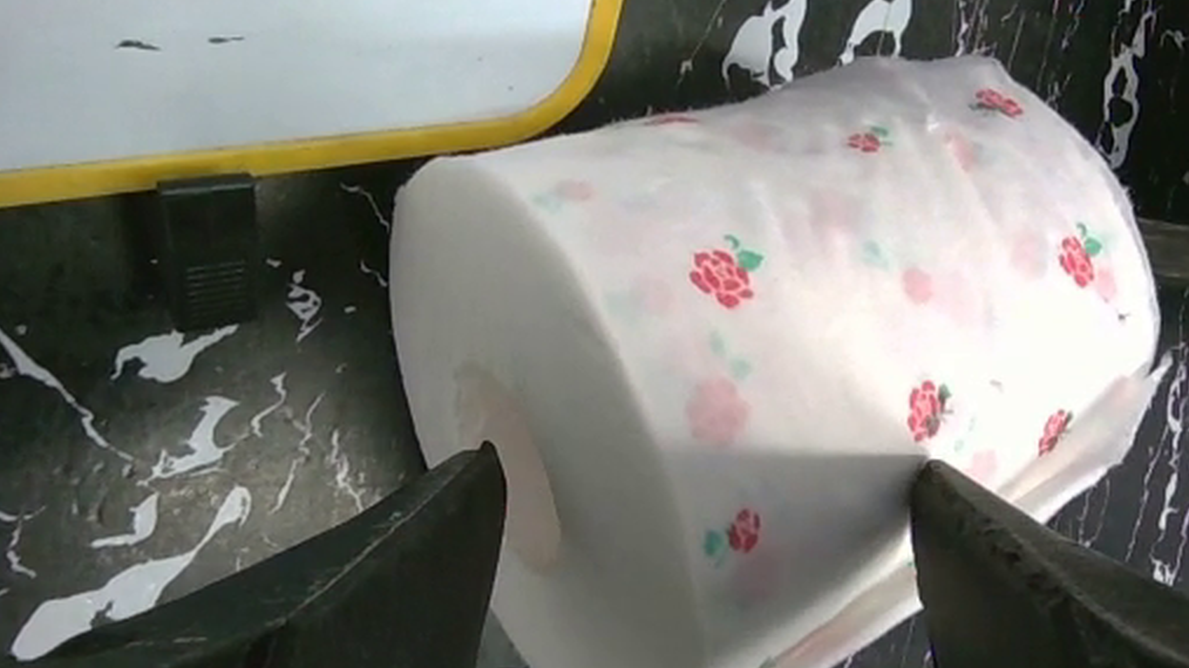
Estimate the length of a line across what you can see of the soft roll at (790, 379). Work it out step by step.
True size ~ 9.5 cm
Endpoints: (725, 106), (855, 651)
Apparent size = sqrt((855 - 725)**2 + (651 - 106)**2) = 560 px
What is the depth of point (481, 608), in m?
0.14
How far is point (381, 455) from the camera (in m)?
0.20
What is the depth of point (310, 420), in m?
0.19
